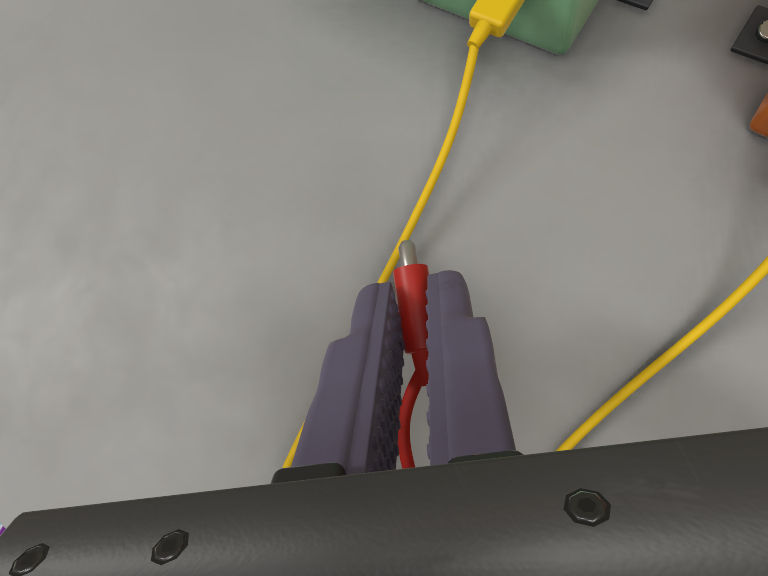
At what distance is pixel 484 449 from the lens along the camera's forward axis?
8.1 centimetres

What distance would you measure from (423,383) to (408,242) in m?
0.043

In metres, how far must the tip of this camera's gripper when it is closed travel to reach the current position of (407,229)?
0.084

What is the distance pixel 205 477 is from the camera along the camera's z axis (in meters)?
0.242

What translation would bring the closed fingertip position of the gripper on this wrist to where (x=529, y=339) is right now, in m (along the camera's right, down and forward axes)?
(0.055, 0.018, 0.069)

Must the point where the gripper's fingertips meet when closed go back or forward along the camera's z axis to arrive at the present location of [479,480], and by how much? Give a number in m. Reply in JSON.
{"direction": "back", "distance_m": 0.092}

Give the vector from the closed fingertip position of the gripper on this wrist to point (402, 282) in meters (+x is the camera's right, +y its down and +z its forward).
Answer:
(-0.004, -0.007, -0.002)

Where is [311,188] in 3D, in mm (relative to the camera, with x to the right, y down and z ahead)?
(-38, -52, 259)

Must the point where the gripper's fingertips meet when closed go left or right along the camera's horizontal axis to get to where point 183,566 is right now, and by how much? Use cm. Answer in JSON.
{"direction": "left", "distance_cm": 3.4}

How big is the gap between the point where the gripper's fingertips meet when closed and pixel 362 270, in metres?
0.095

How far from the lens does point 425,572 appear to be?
0.171 ft

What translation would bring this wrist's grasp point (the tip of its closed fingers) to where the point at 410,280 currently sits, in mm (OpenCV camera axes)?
(-2, -8, -3)

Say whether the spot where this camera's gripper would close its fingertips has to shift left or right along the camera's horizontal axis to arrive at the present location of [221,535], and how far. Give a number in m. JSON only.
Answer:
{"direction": "left", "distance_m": 0.030}

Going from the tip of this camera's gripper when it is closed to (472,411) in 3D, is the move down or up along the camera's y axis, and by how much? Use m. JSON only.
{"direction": "down", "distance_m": 0.017}

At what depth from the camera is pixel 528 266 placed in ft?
0.748

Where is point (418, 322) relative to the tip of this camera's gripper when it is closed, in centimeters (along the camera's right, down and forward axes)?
(0.0, 0.5, -0.6)

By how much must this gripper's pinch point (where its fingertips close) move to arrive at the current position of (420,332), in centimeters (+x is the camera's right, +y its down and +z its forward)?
(0.1, 0.8, -0.6)

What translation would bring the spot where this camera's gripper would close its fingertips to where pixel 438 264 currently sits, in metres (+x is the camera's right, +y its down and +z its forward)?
(0.016, -0.017, 0.085)
